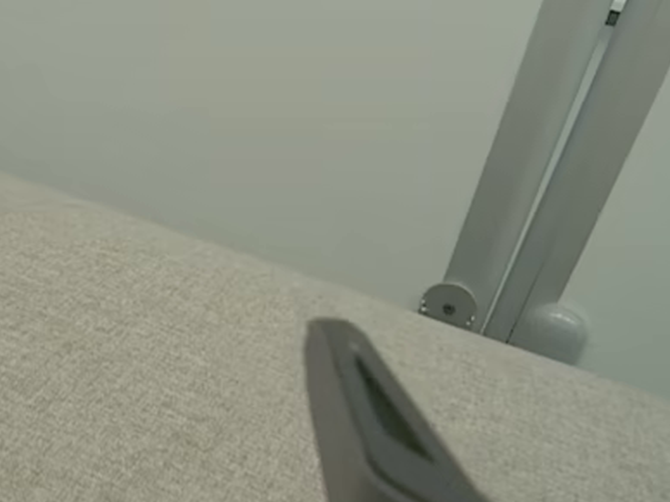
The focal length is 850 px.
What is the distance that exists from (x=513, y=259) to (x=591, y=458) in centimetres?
35.4

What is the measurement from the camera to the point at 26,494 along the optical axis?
0.179 metres

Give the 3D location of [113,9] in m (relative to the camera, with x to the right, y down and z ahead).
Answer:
(-0.154, -0.172, 0.592)

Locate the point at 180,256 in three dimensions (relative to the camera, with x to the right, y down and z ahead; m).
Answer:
(-0.056, 0.002, 0.312)

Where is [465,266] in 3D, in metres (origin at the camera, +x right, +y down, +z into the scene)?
(0.082, 0.011, 0.612)

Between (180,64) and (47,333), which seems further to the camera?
(180,64)

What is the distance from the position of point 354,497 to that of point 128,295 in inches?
7.61

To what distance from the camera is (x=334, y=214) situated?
0.615m

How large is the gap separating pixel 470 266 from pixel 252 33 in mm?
212

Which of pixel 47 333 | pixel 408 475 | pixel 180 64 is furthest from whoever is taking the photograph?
pixel 180 64

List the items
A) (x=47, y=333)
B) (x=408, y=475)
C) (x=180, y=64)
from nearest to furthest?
(x=408, y=475)
(x=47, y=333)
(x=180, y=64)

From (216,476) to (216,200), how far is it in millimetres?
443

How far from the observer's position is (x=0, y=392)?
20.6 cm

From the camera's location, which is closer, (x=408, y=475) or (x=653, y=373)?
(x=408, y=475)

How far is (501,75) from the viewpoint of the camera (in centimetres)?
55.3

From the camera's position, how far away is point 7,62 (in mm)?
632

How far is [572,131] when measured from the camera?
0.565 m

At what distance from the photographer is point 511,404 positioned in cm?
27.8

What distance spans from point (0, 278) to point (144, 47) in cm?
37.7

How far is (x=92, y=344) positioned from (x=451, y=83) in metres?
0.374

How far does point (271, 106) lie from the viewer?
1.944ft

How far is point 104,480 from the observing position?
190 millimetres
